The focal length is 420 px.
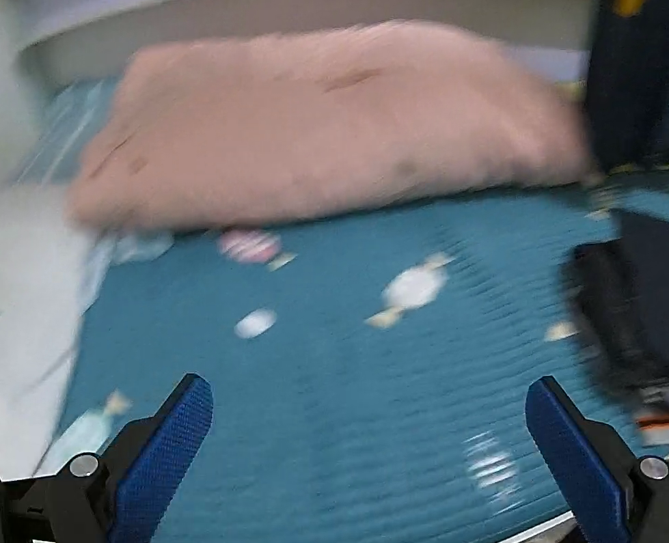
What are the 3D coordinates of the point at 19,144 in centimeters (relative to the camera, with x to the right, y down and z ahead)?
(-88.8, -34.4, 88.8)

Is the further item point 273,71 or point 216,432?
point 273,71

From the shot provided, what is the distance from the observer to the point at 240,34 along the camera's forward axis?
0.988 meters

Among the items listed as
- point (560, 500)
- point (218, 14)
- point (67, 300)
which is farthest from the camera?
point (218, 14)

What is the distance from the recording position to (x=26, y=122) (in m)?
0.907

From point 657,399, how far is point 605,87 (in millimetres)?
526

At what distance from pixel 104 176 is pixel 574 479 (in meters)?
0.732

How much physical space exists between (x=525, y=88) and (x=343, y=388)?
0.624m

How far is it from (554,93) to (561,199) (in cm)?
21.4

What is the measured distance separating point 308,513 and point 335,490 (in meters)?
0.039

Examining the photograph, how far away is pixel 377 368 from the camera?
0.519m

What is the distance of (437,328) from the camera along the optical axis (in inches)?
21.91

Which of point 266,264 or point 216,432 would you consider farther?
point 266,264

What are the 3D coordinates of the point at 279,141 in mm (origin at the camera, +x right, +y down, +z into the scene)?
(-91, -209, 652)

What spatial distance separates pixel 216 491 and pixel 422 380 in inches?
11.09

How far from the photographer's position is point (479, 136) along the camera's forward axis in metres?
0.655

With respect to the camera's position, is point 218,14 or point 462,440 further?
point 218,14

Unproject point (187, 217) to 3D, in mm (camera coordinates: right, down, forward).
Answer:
(-248, -90, 674)

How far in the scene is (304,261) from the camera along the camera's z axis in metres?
0.678

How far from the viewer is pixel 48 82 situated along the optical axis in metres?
0.969

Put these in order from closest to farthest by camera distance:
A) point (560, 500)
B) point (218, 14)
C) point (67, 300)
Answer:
point (560, 500) → point (67, 300) → point (218, 14)

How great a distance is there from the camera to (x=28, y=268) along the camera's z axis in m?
0.564

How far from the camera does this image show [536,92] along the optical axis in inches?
26.67
